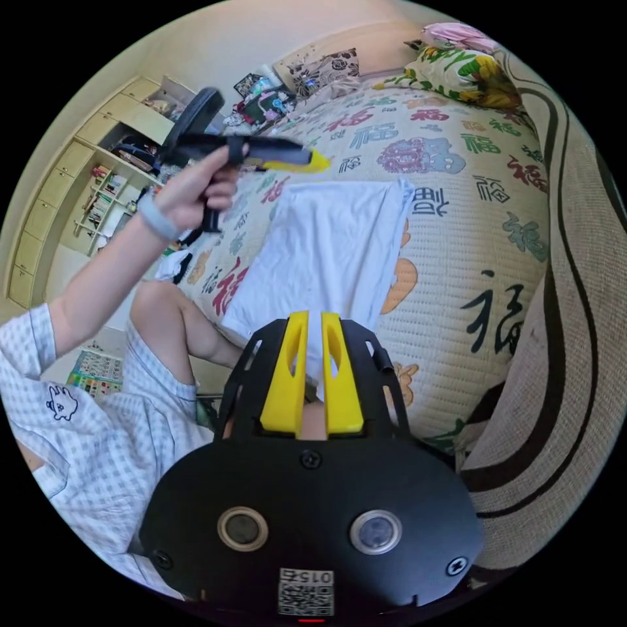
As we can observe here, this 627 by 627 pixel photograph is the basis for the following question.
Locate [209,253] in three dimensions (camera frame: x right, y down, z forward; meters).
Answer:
(-0.396, -0.242, 0.595)

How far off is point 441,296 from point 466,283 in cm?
3.5

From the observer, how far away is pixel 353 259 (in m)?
0.248

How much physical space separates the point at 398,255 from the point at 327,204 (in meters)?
0.180

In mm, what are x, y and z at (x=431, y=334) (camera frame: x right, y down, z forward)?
(129, 17, 182)

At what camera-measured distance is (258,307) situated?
13.12 inches

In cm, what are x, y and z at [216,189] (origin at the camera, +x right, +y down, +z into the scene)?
(-12.3, -16.0, 17.5)

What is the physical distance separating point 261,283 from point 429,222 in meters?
0.309

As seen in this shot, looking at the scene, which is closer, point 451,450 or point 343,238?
point 451,450

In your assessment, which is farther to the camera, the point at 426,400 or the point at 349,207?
the point at 349,207

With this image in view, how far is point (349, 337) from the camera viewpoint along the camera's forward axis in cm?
9.6

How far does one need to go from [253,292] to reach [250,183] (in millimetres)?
600

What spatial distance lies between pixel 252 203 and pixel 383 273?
53.0 cm

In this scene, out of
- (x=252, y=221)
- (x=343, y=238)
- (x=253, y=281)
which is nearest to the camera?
(x=343, y=238)

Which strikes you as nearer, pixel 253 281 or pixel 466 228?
pixel 466 228

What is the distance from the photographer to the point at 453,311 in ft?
0.569

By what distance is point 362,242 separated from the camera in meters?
0.249

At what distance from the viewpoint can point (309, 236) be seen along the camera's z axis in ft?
1.002

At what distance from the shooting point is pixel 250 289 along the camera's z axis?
363 millimetres

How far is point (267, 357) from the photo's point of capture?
8.4cm

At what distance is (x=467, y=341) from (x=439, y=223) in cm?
16.5

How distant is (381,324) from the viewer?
21.5cm

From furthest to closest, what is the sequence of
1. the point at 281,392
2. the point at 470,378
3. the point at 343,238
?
the point at 343,238, the point at 470,378, the point at 281,392
